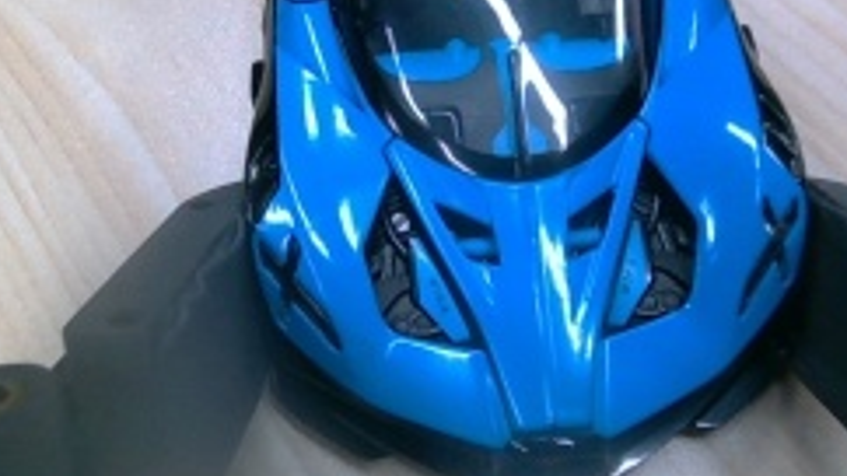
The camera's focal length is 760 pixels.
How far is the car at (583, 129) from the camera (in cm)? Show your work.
Physical size ≈ 5.8 cm
Opposite edges: (253, 129), (792, 129)
Apparent size = 792 - 253 = 539 px
Distance from the camera = focal length * physical size / apparent size = 760 * 5.8 / 539 = 8.2 cm
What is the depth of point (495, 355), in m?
0.073
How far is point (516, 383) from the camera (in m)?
0.073
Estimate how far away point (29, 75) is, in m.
0.129
